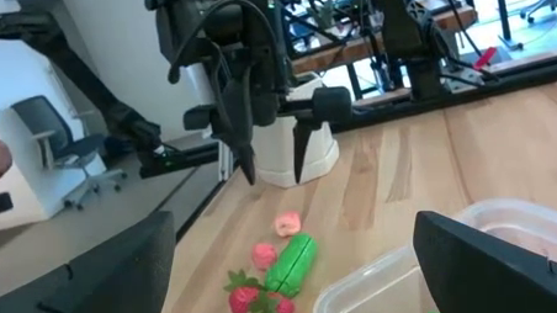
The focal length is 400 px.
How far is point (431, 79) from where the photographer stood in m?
0.682

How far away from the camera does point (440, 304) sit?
97 mm

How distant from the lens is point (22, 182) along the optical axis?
3.485 m

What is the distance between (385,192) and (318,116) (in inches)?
5.77

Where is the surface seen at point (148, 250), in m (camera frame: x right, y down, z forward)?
(-0.027, 0.020, 0.083)

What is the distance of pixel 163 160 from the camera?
0.906 meters

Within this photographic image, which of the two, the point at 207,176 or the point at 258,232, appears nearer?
the point at 258,232

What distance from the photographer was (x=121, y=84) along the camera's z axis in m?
4.266

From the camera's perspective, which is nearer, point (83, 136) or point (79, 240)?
point (79, 240)

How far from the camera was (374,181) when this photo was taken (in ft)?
1.737

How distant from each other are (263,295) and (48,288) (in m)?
0.309

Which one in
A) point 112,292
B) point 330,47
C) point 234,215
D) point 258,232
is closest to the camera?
point 112,292

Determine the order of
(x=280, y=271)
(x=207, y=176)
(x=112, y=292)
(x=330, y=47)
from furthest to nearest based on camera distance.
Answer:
(x=330, y=47) > (x=207, y=176) > (x=280, y=271) > (x=112, y=292)

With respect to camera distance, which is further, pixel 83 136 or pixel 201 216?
pixel 83 136

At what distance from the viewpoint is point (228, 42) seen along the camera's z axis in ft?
1.242

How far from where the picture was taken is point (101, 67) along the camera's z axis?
4212mm

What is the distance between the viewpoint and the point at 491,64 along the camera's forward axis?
2.440ft

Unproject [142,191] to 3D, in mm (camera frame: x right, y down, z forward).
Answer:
(-1188, 306, 3456)

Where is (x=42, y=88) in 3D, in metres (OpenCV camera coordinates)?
(-2.256, -0.653, 3.756)

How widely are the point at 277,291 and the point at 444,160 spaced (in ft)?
0.940

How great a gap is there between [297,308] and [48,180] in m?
3.945

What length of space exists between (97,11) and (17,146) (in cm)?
154.2

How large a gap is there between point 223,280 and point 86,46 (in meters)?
4.392
